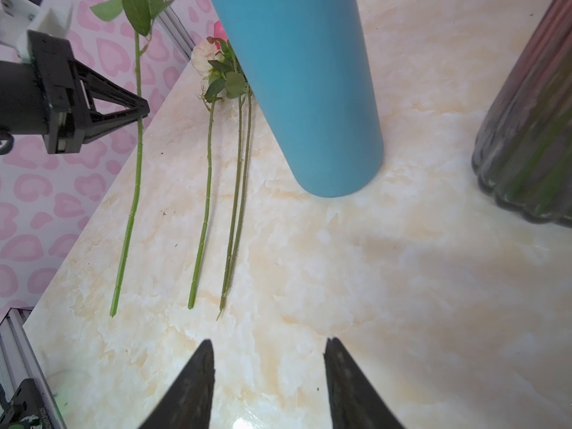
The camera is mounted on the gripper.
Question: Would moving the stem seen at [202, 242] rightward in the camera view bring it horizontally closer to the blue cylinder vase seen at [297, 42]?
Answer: Yes.

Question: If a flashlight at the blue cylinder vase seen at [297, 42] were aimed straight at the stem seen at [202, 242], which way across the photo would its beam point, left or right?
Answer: Left.

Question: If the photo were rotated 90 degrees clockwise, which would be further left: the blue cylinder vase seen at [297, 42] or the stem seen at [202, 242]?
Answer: The stem.

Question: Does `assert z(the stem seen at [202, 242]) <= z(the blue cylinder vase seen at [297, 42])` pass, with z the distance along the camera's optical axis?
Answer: No.

